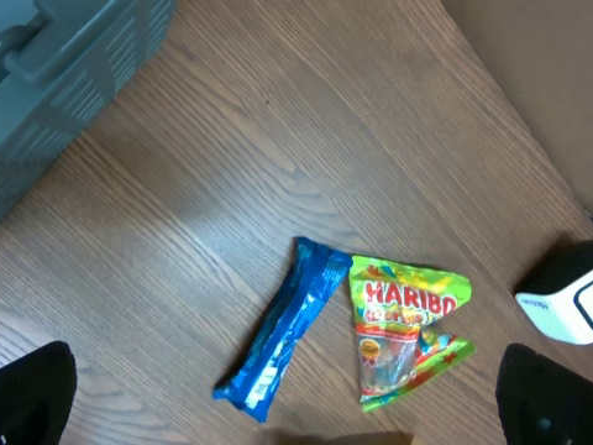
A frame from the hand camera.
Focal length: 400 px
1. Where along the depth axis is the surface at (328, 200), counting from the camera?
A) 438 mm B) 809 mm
A
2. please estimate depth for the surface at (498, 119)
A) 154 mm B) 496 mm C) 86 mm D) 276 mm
B
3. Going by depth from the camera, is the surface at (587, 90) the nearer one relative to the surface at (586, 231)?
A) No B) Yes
B
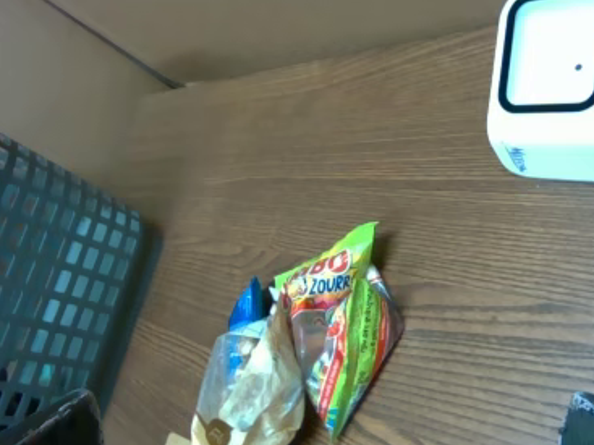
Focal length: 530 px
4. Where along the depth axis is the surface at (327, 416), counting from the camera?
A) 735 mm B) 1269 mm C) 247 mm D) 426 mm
D
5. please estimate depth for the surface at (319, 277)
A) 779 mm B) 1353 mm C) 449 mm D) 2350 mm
C
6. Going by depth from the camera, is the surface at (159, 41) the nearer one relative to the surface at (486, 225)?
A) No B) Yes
A
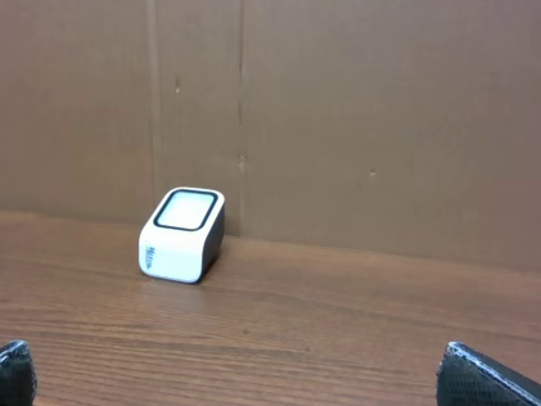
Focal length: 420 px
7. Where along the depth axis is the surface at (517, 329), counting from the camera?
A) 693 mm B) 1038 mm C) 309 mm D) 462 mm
D
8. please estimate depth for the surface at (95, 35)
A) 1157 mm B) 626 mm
B
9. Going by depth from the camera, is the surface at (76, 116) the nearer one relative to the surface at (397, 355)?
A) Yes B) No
B
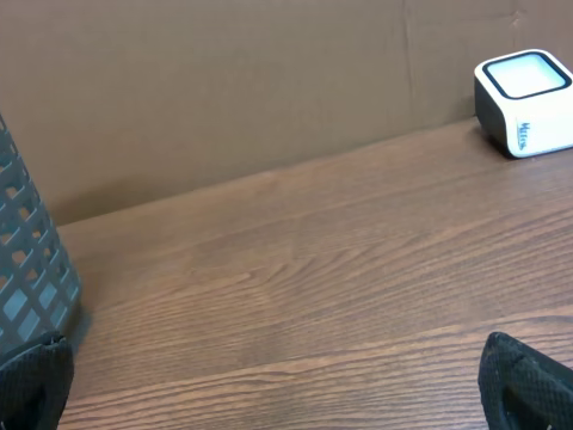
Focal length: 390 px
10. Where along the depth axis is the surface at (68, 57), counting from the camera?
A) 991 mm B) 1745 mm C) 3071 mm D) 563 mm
D
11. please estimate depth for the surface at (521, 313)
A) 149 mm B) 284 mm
B
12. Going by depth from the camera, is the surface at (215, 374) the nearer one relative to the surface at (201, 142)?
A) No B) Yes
B
